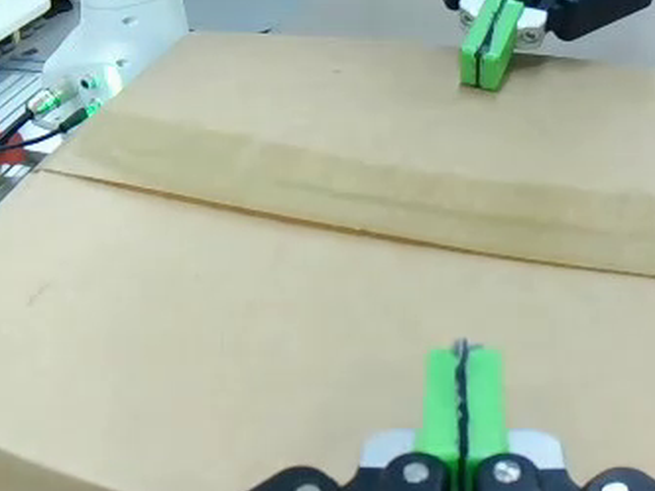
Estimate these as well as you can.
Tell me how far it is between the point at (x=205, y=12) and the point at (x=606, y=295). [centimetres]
298.7
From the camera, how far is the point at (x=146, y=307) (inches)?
7.8
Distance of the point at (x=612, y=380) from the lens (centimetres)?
16.7
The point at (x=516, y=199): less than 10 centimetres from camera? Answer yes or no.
No
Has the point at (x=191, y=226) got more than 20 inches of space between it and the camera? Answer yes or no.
No
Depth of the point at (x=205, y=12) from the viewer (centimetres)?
292.6
